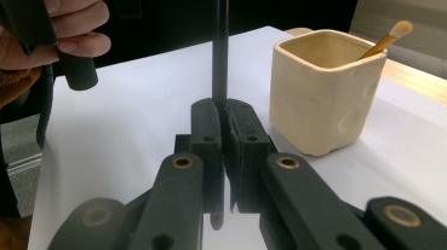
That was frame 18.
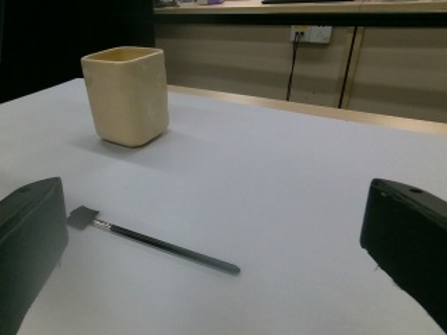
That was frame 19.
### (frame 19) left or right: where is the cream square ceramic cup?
left

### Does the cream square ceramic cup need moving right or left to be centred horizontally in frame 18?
left

